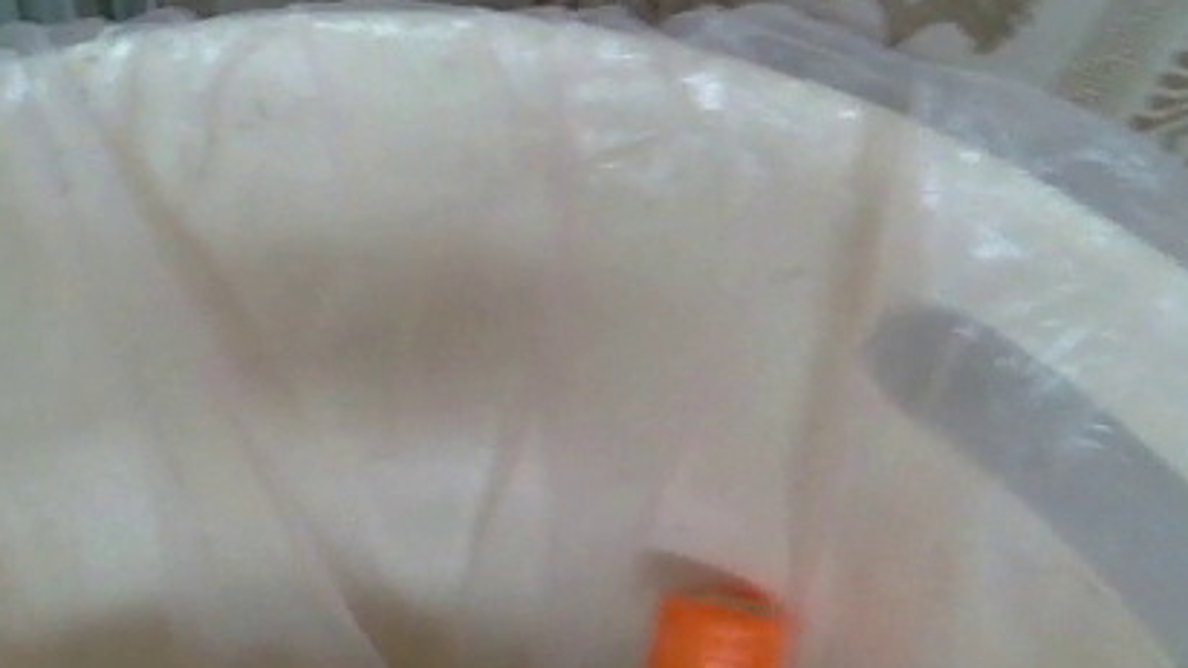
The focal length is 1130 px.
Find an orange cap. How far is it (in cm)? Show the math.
Position in the image: (715, 649)
Edge pixels: (653, 641), (782, 655)
Size in pixels = sqrt((782 - 653)^2 + (655 - 641)^2) = 130 px
Actual size ≈ 2.8 cm
Depth = focal length * actual size / size in pixels = 1130 * 2.8 / 130 = 24.3 cm
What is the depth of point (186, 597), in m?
0.252
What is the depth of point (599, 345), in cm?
21.9
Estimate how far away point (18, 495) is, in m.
0.201
